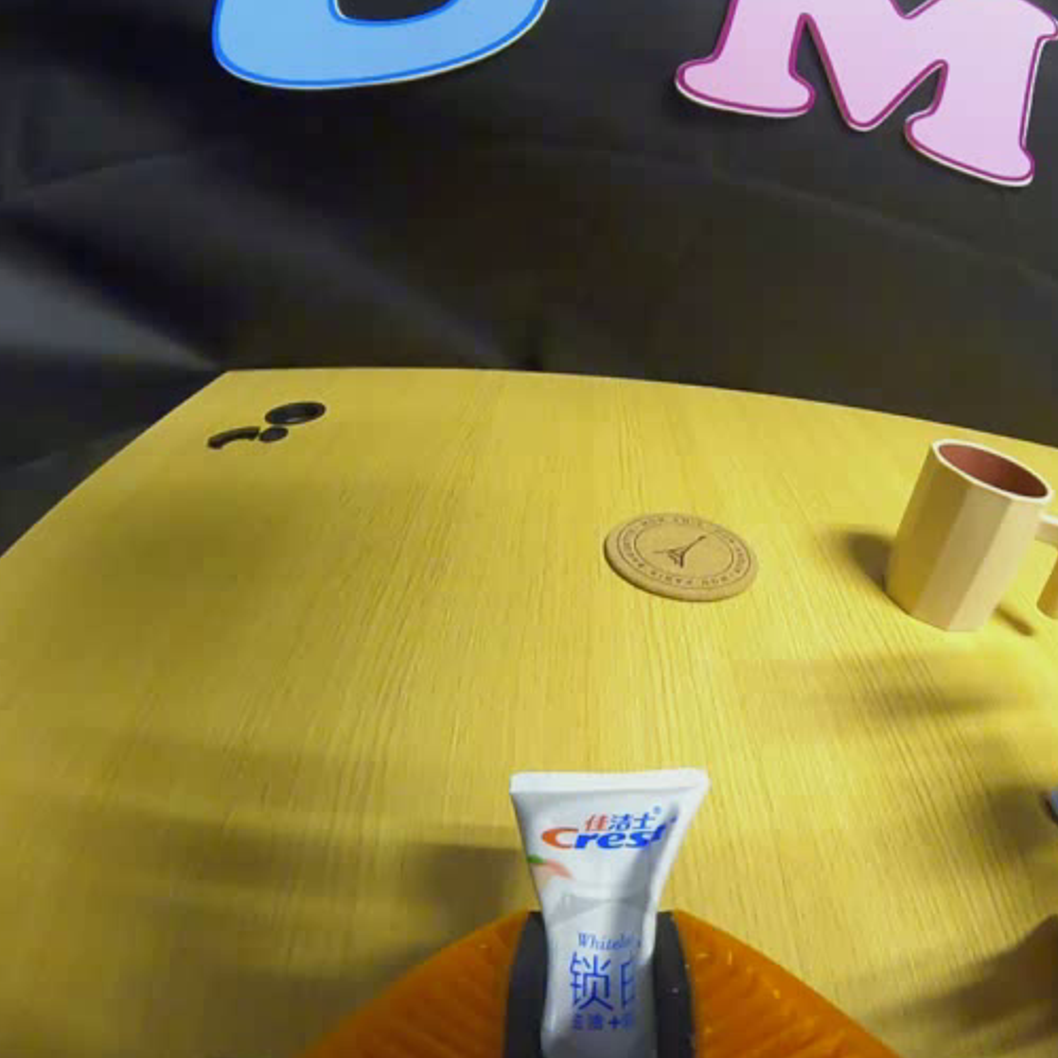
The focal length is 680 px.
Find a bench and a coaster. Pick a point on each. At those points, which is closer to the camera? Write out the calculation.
Bench: pixel (251, 694), depth ≈ 28.1 cm
Coaster: pixel (679, 556), depth ≈ 41.1 cm
Depths: 28.1 < 41.1
Closer to the camera: bench
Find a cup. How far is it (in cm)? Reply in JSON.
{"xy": [967, 535], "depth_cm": 33.9}
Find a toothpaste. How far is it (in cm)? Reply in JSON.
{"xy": [605, 948], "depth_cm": 11.7}
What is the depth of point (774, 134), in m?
0.42
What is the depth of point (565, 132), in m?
0.42
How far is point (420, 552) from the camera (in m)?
0.39
